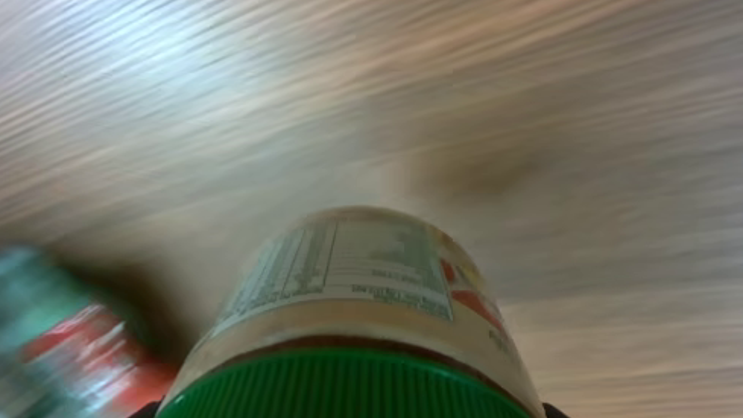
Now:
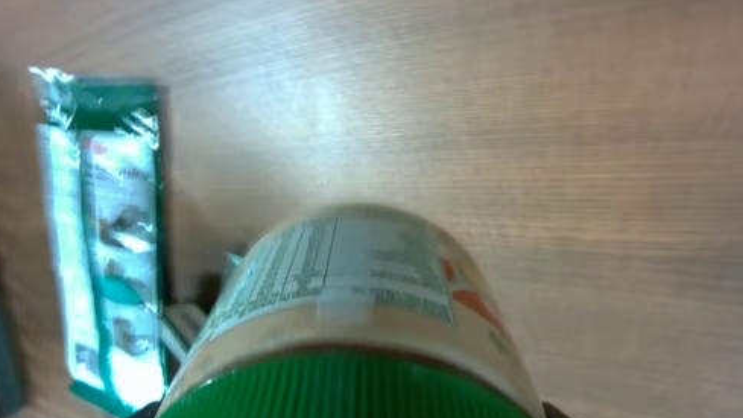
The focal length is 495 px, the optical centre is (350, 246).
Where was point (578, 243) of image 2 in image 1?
[395, 76]
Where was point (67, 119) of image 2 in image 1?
out of view
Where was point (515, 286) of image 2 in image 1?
[334, 175]
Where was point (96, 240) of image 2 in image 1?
out of view
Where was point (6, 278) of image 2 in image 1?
out of view
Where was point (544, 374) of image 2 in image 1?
hidden
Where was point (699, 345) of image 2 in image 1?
[613, 176]
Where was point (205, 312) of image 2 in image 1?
out of view
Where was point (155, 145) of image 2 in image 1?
out of view
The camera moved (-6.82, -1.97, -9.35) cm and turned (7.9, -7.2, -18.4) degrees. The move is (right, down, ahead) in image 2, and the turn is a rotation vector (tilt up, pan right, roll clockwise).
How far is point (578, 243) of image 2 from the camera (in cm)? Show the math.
Same point in image 1: (395, 76)
Lens distortion: small
Without the rotation = (395, 76) rotated by (-7.9, 7.2, 18.4) degrees = (496, 177)
Disparity in x = 496 − 578 = -82 px
Pixels from centre = 496 − 350 = 146 px
Depth = (focal length × move right − pixels from centre × move ahead) / disparity = (495 × (-6.82) − 146 × (-9.35)) / (-82) = (-3375.9 − (-1365.1)) / (-82) = -2010.8 / (-82) = 24.5 cm
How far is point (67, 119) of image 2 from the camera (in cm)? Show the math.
Same point in image 1: out of view, so can't triangulate
Estimated depth ≈ 38.9 cm
